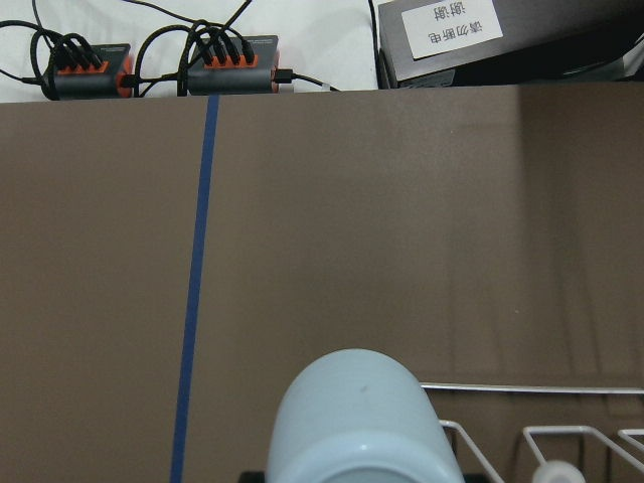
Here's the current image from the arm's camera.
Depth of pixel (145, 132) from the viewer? 40.9 centimeters
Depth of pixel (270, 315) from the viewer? 36.6 centimeters
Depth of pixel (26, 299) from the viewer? 40.1 centimeters
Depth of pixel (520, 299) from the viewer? 34.0 centimeters
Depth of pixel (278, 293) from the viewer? 36.8 centimeters
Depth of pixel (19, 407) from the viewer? 38.5 centimeters
